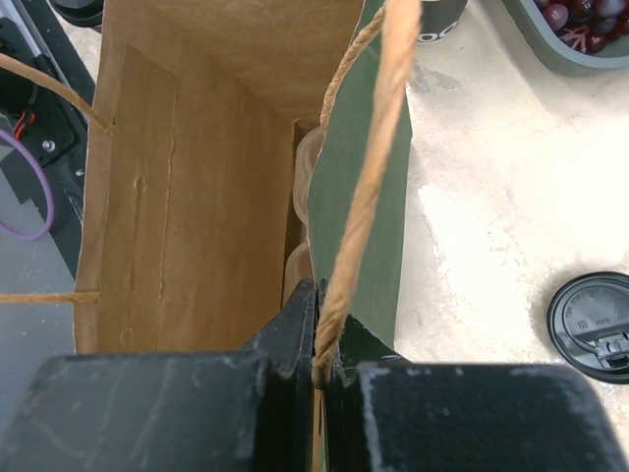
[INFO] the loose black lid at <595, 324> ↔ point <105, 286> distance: 38.1 centimetres.
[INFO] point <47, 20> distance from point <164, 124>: 45.7 centimetres.
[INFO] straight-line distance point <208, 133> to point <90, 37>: 37.3 centimetres.
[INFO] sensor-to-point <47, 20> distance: 49.5 centimetres.
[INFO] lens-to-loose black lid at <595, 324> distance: 33.8 centimetres.
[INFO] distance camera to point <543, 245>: 36.6 centimetres.
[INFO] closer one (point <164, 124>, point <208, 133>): Point <164, 124>.
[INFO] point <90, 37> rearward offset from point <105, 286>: 30.7 centimetres.
